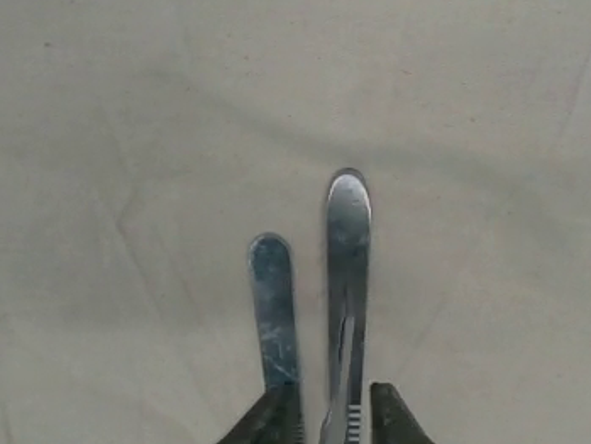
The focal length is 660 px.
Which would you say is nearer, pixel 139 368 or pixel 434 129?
pixel 434 129

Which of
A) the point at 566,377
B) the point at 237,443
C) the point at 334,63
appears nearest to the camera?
the point at 237,443

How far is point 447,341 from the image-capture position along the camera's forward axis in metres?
0.19

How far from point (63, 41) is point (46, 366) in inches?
3.58

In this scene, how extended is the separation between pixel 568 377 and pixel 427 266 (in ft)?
0.20

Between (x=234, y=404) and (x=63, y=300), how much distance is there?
0.186 feet

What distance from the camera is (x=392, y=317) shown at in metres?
0.19

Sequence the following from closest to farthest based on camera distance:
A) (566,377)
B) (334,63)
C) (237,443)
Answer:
(237,443), (334,63), (566,377)

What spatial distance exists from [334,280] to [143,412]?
0.07 m

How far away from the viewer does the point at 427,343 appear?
0.19 metres

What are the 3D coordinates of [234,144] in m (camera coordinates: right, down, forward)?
(-0.015, -0.019, 0.171)

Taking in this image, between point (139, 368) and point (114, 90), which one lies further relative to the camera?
point (139, 368)

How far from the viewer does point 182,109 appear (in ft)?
0.55

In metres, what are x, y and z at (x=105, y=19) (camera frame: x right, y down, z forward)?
(-0.043, -0.046, 0.162)

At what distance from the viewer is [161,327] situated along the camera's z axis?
19.0 cm

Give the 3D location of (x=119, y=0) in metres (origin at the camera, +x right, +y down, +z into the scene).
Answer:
(-0.040, -0.050, 0.161)

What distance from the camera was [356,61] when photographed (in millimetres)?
163

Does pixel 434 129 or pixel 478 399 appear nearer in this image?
pixel 434 129

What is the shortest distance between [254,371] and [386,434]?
0.09 metres

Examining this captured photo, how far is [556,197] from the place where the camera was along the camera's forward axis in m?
0.17

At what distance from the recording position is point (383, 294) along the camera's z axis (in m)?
0.18

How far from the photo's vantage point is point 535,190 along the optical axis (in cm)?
17.2
